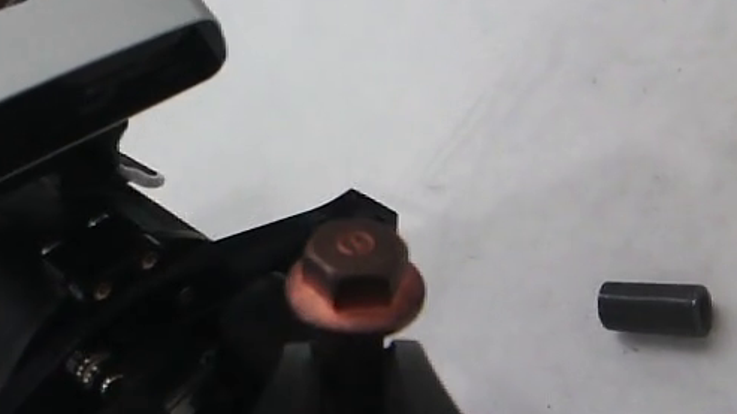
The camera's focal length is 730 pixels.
breadth of the loose black sleeve at (654, 305)	1.7 centimeters
